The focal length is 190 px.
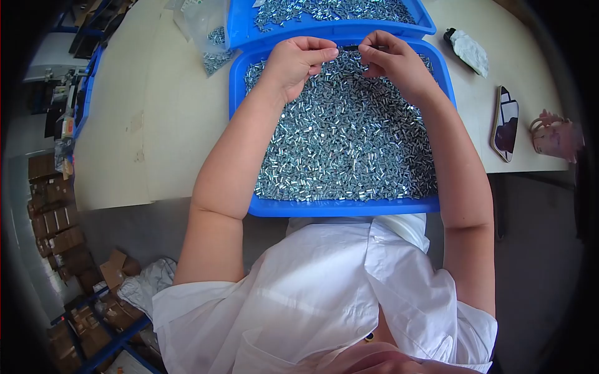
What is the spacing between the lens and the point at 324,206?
12.19 inches

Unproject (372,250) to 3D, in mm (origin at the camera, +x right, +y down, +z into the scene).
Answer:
(103, 74, 235)

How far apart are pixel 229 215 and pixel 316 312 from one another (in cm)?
17.6

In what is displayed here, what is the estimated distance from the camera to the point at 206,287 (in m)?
0.159

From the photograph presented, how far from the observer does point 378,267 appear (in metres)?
0.216

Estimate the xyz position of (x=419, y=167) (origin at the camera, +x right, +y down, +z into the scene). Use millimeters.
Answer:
(197, -44, 259)

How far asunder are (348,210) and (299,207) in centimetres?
7.9

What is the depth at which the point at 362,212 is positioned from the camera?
0.977 feet

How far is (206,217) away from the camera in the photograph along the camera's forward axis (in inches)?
9.68

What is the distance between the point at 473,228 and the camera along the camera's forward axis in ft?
0.560

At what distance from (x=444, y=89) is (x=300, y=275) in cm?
35.2

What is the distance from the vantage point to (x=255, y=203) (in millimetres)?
329

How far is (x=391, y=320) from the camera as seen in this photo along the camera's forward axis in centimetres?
13.8

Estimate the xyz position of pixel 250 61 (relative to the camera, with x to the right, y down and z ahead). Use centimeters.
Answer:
(-8.1, -24.3, 28.2)

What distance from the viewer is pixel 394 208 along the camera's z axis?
0.926 ft

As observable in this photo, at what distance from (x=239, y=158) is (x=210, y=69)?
24.8cm

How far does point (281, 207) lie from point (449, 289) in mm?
280

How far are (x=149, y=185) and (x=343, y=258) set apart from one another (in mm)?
500
